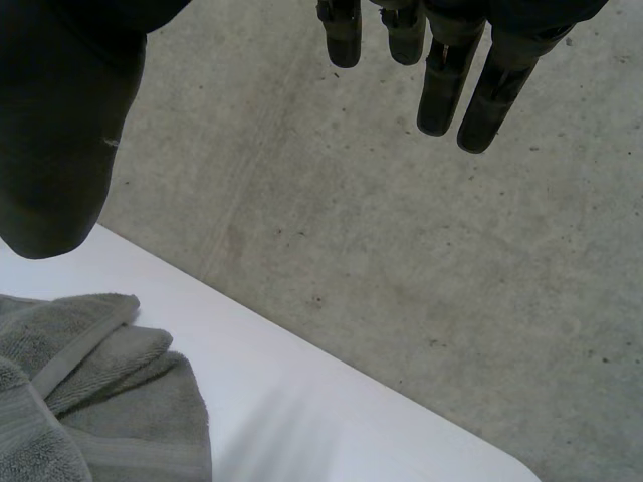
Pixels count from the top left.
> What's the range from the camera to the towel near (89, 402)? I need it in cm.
Roughly 38.2 centimetres from the viewpoint.
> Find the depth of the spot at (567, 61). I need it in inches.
Its depth is about 22.1 inches.
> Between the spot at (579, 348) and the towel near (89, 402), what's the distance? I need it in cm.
Approximately 66.1 centimetres.
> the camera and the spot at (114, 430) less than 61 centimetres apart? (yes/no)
yes
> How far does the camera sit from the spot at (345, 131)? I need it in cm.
I'd say 64.3 centimetres.
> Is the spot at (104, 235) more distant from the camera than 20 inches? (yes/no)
yes
